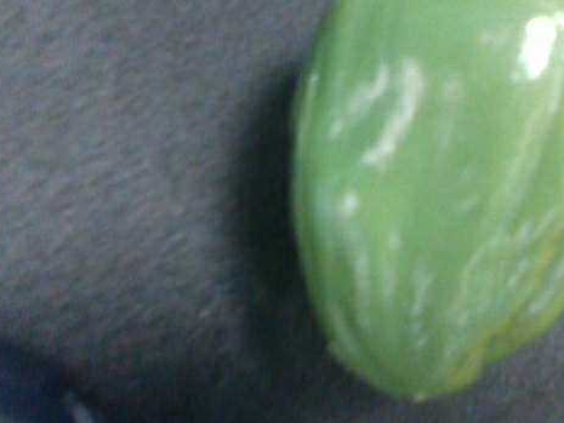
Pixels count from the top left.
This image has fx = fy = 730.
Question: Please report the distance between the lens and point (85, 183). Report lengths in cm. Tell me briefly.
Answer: It's 12.4 cm away.

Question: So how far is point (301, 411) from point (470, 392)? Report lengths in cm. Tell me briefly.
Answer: The distance is about 2.8 cm.

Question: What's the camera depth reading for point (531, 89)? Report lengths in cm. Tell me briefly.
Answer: About 7.6 cm.

